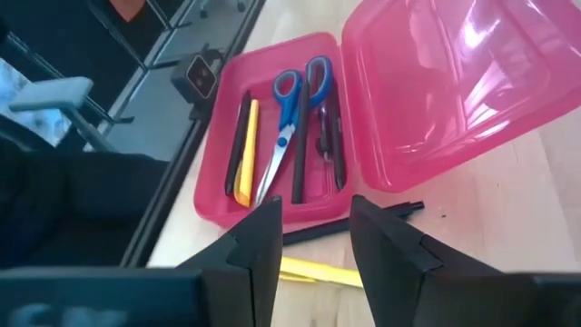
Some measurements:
Down or up: in the picture, where is the black pen near (402, 210) compared with the yellow pencil near (317, 271)?
up
Gripper needs to line up with the black pen near (402, 210). Right or left?
right
